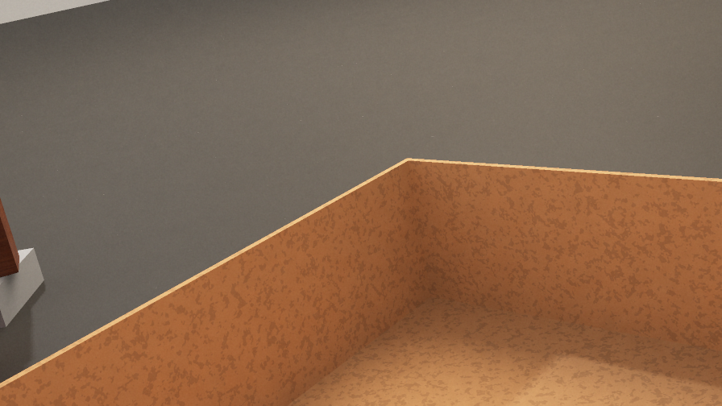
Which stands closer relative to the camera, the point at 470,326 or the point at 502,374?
the point at 502,374

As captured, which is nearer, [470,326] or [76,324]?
[470,326]

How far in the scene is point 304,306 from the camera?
612 mm

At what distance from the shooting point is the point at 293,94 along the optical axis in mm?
1590

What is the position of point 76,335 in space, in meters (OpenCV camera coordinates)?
(-0.250, 0.116, 0.784)

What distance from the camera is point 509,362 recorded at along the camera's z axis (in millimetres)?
610

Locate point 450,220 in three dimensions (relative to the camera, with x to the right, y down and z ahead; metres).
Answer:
(0.068, 0.013, 0.683)

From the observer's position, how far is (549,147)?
104.9 cm

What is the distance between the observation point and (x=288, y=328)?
602mm

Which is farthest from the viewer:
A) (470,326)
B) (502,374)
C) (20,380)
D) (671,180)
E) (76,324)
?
(76,324)

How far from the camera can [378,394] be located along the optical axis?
0.60 m

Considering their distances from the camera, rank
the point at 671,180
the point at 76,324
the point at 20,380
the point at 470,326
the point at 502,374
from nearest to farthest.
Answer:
the point at 20,380, the point at 671,180, the point at 502,374, the point at 470,326, the point at 76,324

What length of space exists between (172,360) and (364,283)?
17.6 centimetres

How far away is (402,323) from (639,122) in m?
0.53

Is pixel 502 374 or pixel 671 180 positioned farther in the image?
pixel 502 374

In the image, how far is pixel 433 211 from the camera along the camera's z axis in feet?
2.26

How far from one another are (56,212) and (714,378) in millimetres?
865

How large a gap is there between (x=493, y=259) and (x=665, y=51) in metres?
0.86

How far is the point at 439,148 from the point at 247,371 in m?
0.60

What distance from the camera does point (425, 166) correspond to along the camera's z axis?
679mm

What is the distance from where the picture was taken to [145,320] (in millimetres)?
512

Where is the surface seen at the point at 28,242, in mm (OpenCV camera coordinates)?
(-392, 47, 1056)

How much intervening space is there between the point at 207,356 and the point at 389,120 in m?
0.79
